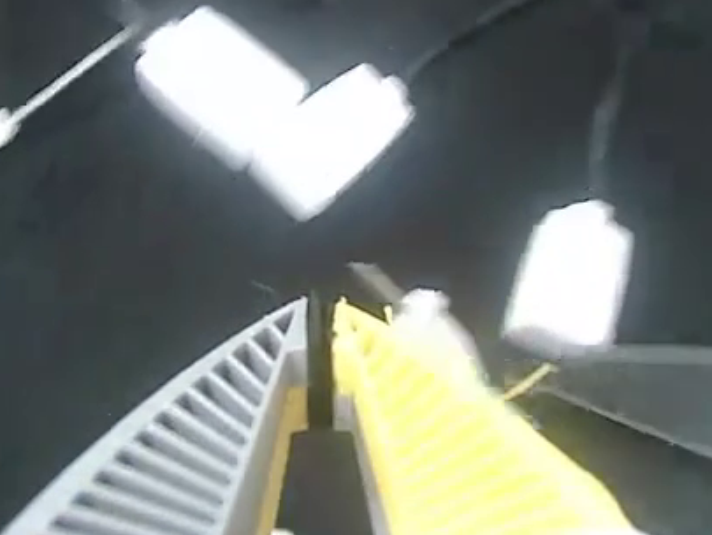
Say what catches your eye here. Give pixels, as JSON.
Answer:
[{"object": "cord", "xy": [572, 271]}]

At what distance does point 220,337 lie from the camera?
0.268m

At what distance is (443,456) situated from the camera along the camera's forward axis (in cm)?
9.1

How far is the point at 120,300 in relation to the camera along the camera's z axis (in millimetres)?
267

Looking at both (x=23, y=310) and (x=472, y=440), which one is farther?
(x=23, y=310)

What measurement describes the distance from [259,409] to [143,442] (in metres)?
0.014

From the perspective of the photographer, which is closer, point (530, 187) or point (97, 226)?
point (97, 226)

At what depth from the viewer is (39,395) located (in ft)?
0.832

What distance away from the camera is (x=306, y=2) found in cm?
31.7

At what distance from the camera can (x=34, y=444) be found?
249 mm

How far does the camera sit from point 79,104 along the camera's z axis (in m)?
0.285

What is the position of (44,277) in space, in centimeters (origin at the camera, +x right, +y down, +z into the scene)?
(-10.0, 0.3, 26.5)

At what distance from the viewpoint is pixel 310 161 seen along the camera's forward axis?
0.272 meters

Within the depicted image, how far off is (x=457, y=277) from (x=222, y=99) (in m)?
0.104

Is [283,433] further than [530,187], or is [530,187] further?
[530,187]

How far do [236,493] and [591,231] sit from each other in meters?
0.228

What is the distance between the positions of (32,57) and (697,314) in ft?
0.862

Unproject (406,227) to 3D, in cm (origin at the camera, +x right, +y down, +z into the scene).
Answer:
(1.9, -1.5, 29.3)
